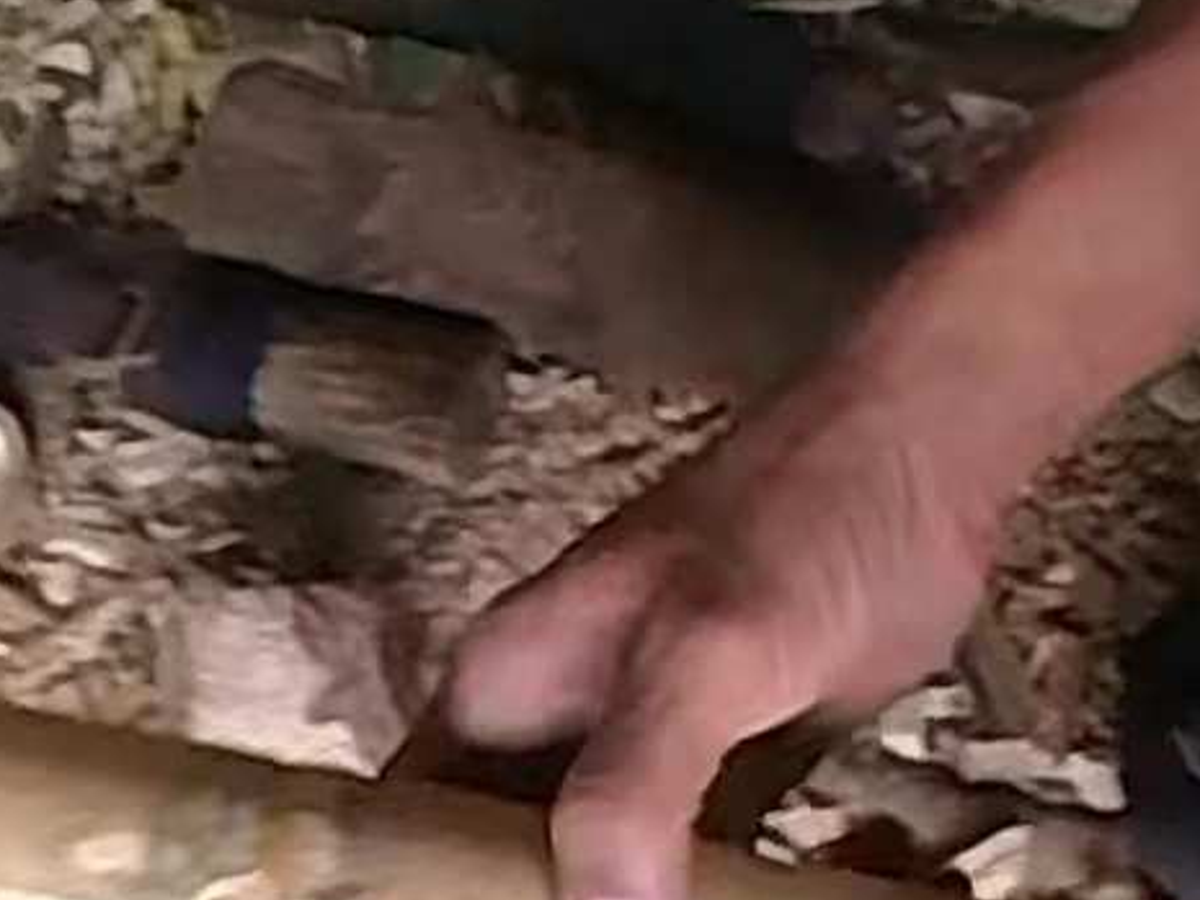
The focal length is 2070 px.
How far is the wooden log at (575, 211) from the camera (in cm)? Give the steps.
Opposite edges: (203, 111), (848, 324)
True size ≈ 21.2 cm
Size in the image = √((848 − 203)² + (324 − 111)²) = 679 px
Distance = focal length × true size ÷ size in the image = 2070 × 21.2 ÷ 679 = 64.6 cm
